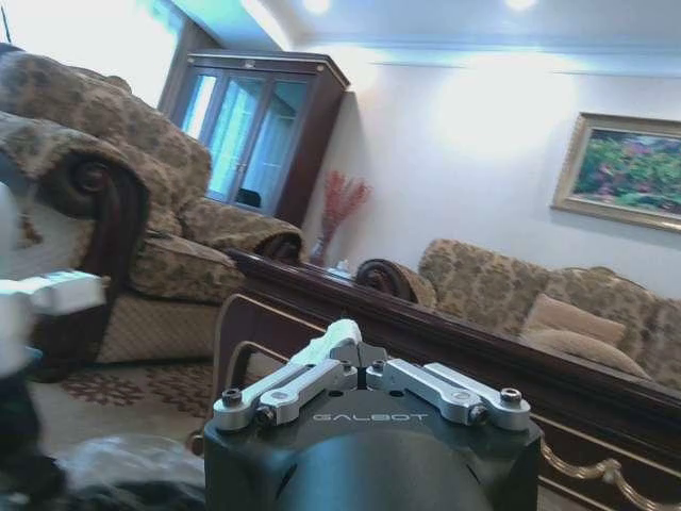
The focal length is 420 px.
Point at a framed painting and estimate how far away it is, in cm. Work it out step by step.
Pixel: (620, 175)
Edges: (616, 220), (636, 118)
Apparent span = sqrt((636 - 616)^2 + (220 - 118)^2) = 104 px
Real span ≈ 65.4 cm
Distance = focal length * real span / apparent span = 420 * 65.4 / 104 = 264.1 cm
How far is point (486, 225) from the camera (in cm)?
287.2
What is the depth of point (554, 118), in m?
2.800
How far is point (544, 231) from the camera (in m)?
2.706
